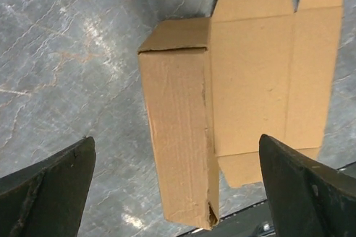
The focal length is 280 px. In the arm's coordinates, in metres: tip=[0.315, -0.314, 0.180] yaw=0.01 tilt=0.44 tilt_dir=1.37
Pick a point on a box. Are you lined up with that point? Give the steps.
Box: pixel (234, 91)
Spot straight below the gripper: (167, 92)
Error right in the image ≈ 0.080 m
Error up in the image ≈ -0.042 m
Image right, in the arm's axes = (cos(yaw), sin(yaw)) = (cos(0.01), sin(0.01)) = (1.000, 0.010)
Image up, in the arm's axes = (-sin(yaw), cos(yaw)) = (-0.010, 1.000)
Move = error right × image right + error up × image up = 0.080 × (1.000, 0.010) + (-0.042) × (-0.010, 1.000) = (0.080, -0.041) m
New position = tip + move = (0.315, -0.314) + (0.080, -0.041) = (0.395, -0.355) m
Distance to move = √(0.080² + (-0.041)²) = 0.090 m
Lined up (within 0.02 m)? 0.090 ≥ 0.02, so no
